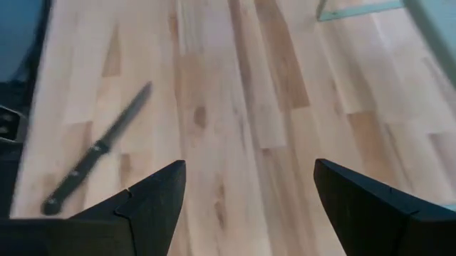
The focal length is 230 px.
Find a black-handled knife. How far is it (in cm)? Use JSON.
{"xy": [51, 207], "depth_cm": 27.9}
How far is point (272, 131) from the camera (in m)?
0.309
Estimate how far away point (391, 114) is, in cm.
30.7
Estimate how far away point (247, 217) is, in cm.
27.4
